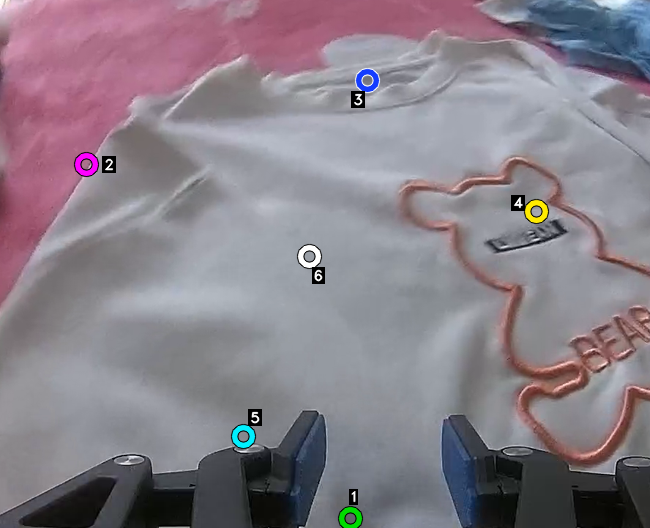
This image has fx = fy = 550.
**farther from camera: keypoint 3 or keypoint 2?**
Keypoint 3

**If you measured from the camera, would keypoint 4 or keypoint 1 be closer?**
Keypoint 1

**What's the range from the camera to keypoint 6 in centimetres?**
~24.6 cm

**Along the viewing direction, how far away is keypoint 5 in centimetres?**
~18.4 cm

